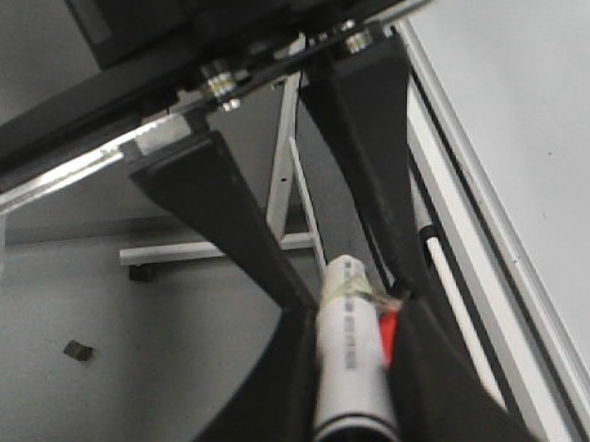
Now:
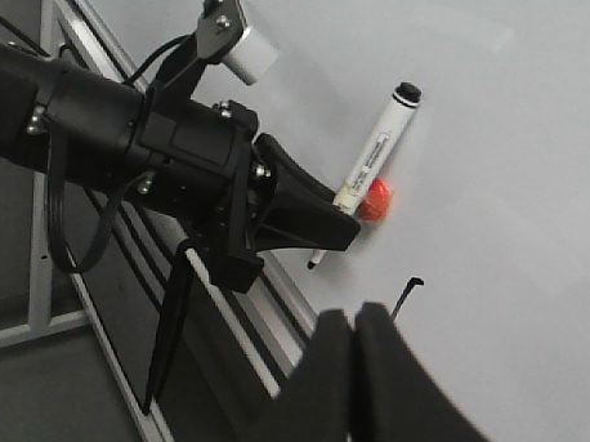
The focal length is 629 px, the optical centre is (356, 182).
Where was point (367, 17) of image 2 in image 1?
out of view
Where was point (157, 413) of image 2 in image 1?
hidden
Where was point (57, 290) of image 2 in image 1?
[288, 210]
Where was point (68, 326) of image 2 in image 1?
[298, 245]
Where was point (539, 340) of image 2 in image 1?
out of view
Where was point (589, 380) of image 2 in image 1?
out of view
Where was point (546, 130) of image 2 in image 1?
out of view
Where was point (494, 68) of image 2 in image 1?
out of view
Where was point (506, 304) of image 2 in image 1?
out of view
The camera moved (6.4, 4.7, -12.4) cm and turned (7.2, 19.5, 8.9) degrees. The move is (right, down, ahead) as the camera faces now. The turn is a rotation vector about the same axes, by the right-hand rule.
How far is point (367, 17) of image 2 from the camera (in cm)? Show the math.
In image 1: out of view, so can't triangulate
Depth ≈ 37.4 cm
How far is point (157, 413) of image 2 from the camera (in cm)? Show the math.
In image 1: hidden, so can't triangulate
Depth ≈ 77.2 cm
